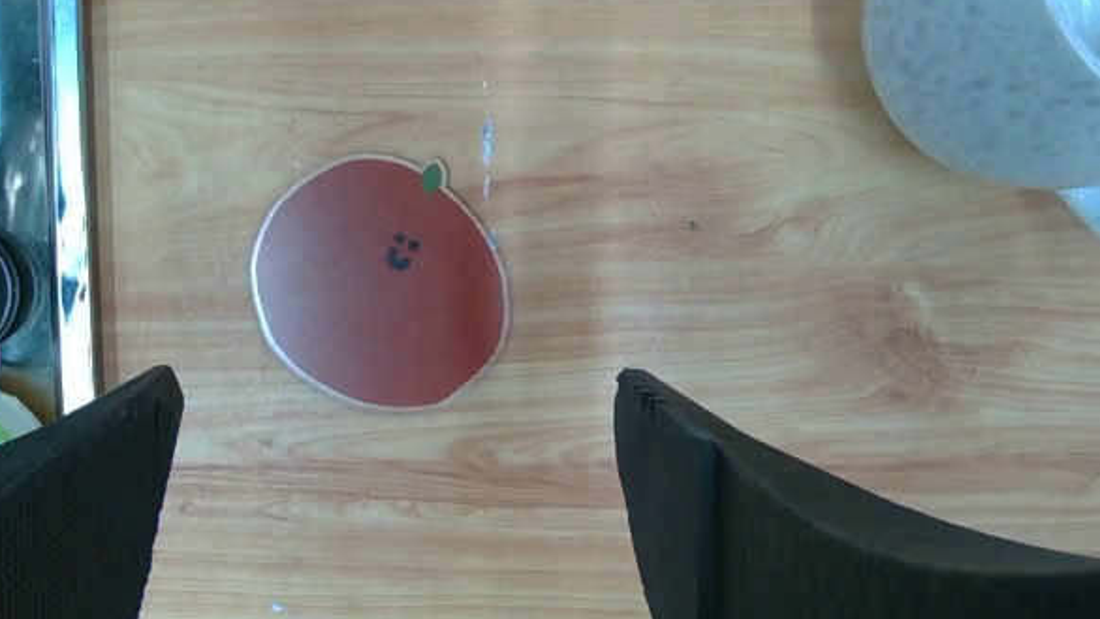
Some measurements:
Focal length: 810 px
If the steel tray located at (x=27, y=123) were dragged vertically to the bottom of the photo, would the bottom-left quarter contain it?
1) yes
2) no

1

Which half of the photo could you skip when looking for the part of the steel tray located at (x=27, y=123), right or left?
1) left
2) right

2

